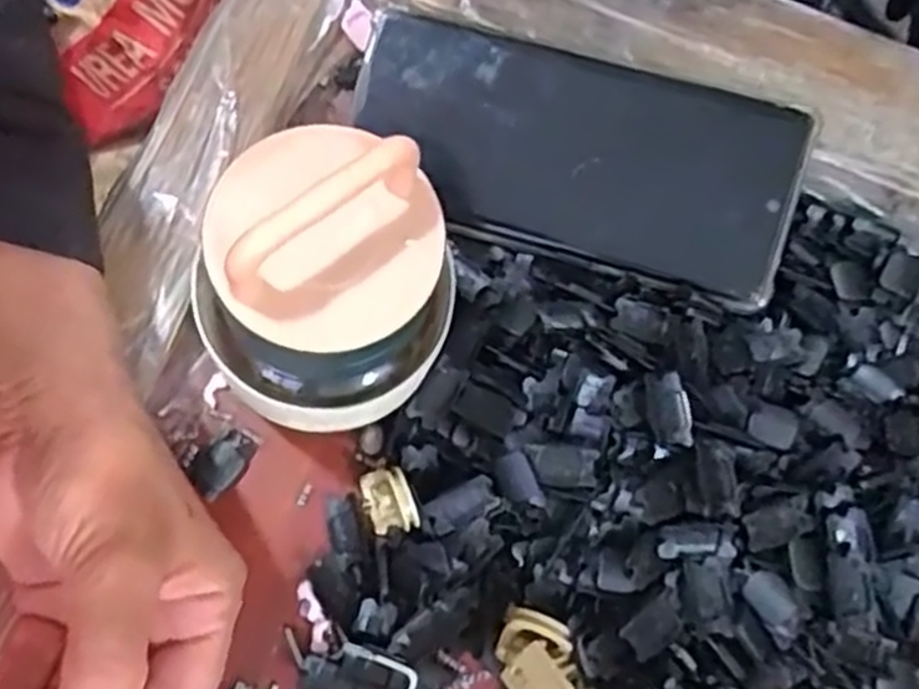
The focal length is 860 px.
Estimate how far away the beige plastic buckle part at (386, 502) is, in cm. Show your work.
Edges: (381, 467), (403, 533)
True size parallel to the image plane ≈ 2.3 cm
Size in the image = √((403 − 381)² + (533 − 467)²) = 70 px
Distance = focal length × true size / size in the image = 860 × 2.3 / 70 = 28.3 cm
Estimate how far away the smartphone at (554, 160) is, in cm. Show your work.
Edges: (353, 99), (792, 215)
True size parallel to the image plane ≈ 16.8 cm
Size in the image = √((792 − 353)² + (215 − 99)²) = 454 px
Distance = focal length × true size / size in the image = 860 × 16.8 / 454 = 31.8 cm
